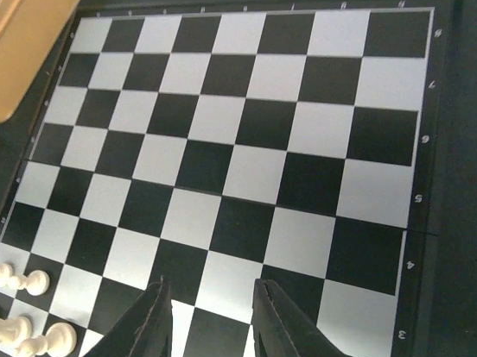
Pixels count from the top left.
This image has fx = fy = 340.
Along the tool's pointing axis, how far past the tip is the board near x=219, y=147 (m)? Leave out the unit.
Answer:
0.124
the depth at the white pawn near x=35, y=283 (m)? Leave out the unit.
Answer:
0.214
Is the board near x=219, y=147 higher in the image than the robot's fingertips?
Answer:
yes
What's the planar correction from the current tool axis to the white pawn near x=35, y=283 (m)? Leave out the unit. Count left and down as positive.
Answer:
(+0.110, +0.079)
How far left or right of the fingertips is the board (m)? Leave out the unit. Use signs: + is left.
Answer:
-0.006
